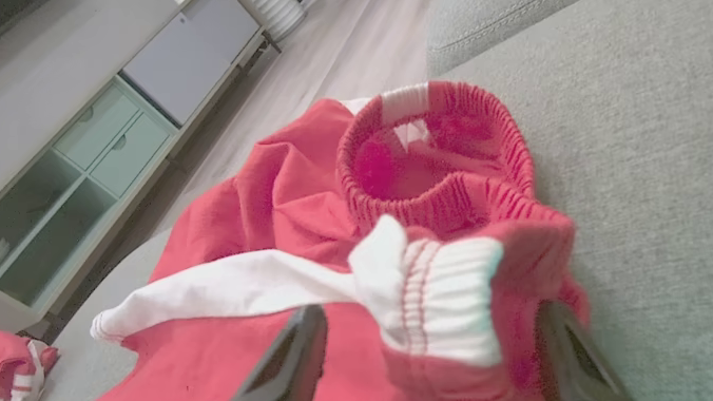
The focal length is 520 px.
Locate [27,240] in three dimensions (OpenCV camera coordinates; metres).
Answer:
(-1.163, 0.149, 1.992)

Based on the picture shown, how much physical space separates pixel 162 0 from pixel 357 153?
3.23 metres

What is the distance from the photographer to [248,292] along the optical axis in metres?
0.22

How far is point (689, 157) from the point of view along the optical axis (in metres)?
0.14

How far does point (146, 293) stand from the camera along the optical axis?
26.8 centimetres

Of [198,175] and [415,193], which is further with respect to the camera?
[198,175]

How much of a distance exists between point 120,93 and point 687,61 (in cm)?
244.5

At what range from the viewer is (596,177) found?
6.51 inches

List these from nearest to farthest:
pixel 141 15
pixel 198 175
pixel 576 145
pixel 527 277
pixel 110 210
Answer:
1. pixel 527 277
2. pixel 576 145
3. pixel 110 210
4. pixel 198 175
5. pixel 141 15

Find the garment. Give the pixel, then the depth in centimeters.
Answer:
[445, 301], 8.6 centimeters

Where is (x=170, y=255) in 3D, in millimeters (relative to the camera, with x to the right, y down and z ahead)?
(-105, 33, 311)

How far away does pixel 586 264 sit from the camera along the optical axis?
0.468 feet

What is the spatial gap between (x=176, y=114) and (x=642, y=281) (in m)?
2.55

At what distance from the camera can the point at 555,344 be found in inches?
3.38

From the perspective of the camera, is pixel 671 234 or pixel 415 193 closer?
pixel 671 234

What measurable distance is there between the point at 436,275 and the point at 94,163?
7.610 feet

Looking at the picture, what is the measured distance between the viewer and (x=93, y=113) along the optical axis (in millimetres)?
2231

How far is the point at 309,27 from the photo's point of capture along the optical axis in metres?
3.08
